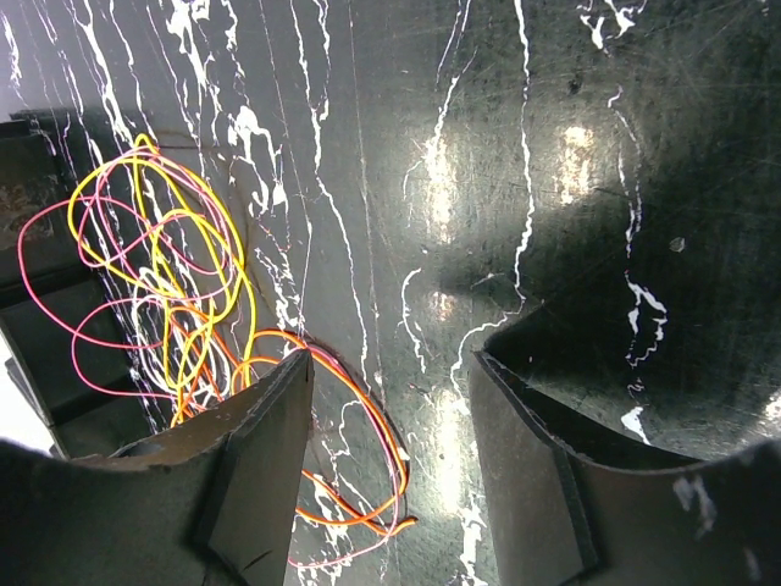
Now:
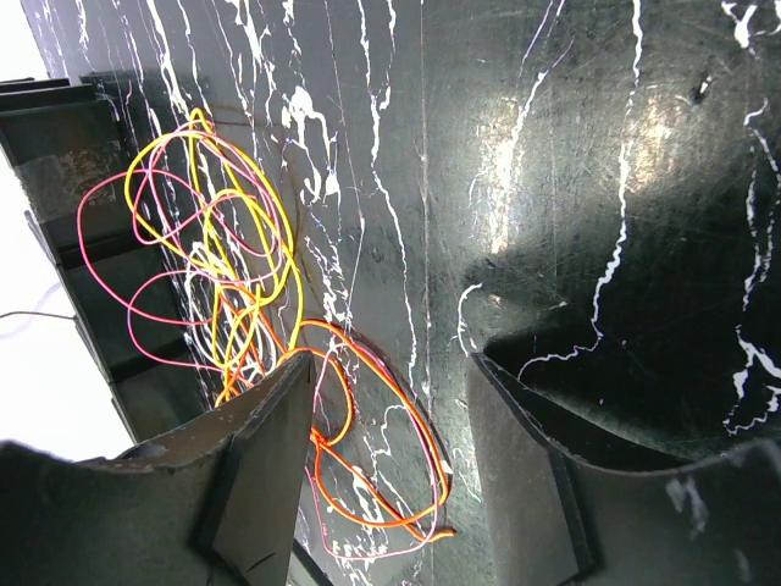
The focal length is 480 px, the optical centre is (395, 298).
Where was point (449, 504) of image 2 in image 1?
[409, 492]
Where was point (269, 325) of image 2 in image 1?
[222, 342]
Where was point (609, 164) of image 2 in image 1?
[514, 148]
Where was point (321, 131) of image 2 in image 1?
[266, 145]
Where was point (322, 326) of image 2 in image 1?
[276, 334]
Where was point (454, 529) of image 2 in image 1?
[415, 516]
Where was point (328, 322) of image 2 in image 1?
[282, 330]
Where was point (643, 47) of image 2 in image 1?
[529, 52]
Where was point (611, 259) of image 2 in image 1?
[525, 229]
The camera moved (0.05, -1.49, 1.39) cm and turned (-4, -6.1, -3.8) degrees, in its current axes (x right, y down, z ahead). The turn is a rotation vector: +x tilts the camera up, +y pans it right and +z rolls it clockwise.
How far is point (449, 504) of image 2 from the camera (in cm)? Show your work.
Same point in image 1: (409, 492)
Lens distortion: small
Corrected for the turn = (409, 492) rotated by (4, 6.1, 3.8) degrees = (448, 457)
Parallax in y = 457 - 504 = -47 px
Pixels from centre = 457 - 298 = 159 px
Depth = (focal length * move down - pixels from centre * move ahead) / parallax = (480 * (-1.49) - 159 * 1.39) / (-47) = (-715.2 - 221.01) / (-47) = -936.21 / (-47) = 19.9 cm
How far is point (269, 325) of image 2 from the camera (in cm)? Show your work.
Same point in image 1: (222, 342)
Lens distortion: small
Corrected for the turn = (222, 342) rotated by (4, 6.1, 3.8) degrees = (277, 298)
Parallax in y = 298 - 325 = -27 px
Pixels from centre = 298 - 298 = 0 px
Depth = (focal length * move down - pixels from centre * move ahead) / parallax = (480 * (-1.49) - 0 * 1.39) / (-27) = (-715.2 - 0) / (-27) = -715.2 / (-27) = 26.5 cm
